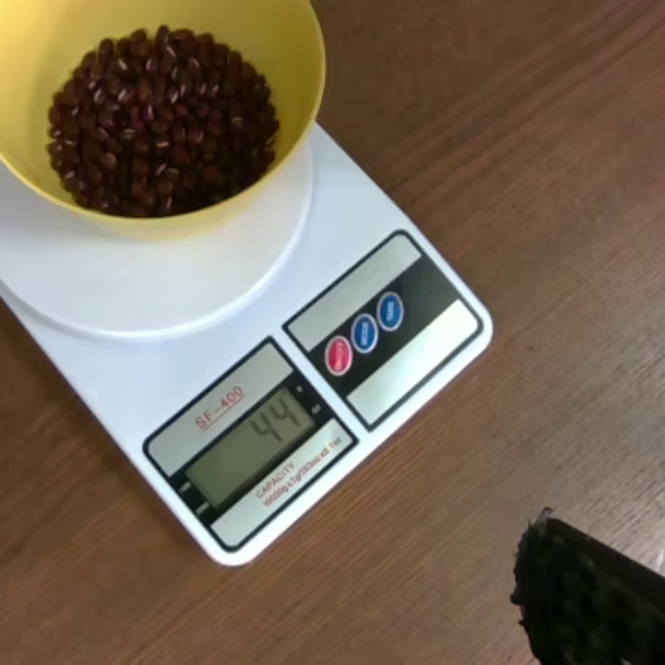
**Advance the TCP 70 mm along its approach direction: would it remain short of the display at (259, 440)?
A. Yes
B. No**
A

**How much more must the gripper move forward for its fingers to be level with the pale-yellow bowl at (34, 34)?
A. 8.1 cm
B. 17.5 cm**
B

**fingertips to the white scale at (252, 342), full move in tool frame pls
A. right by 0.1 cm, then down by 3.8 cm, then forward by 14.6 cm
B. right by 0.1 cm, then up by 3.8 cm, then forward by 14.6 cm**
A

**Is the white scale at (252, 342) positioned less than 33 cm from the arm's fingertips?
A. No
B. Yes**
B

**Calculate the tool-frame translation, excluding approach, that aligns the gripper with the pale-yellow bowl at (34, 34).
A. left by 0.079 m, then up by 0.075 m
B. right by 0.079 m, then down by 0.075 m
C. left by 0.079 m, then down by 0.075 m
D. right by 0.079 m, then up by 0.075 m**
A

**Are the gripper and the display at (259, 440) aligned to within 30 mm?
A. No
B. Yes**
A

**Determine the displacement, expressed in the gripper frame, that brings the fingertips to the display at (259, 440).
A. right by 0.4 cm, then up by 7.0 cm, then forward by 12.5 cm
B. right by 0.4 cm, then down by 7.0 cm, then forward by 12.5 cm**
B

